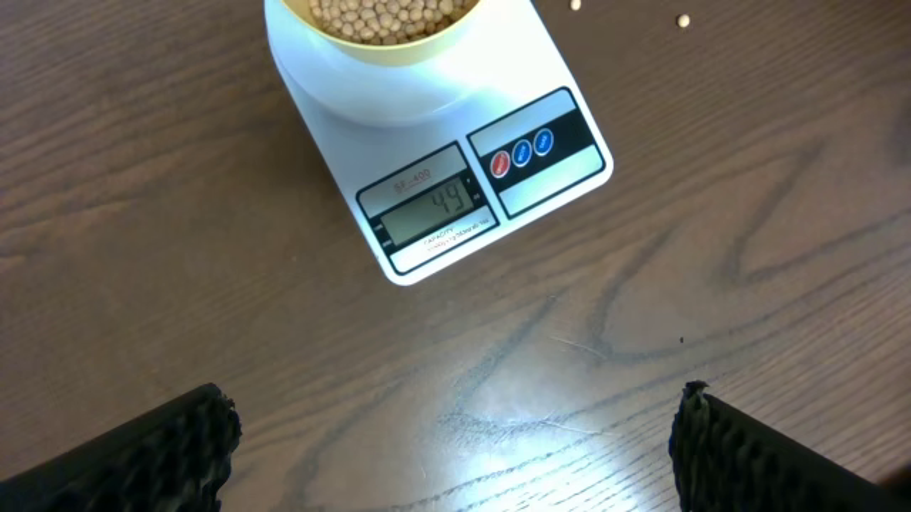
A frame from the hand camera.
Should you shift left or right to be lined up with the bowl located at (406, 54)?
Left.

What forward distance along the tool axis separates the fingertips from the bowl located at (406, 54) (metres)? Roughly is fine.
0.17 m.

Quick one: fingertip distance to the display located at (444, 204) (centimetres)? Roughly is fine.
19 cm.

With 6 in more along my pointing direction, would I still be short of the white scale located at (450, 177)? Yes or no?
Yes.

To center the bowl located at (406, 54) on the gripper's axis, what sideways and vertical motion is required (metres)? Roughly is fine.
0.03 m left, 0.06 m up.

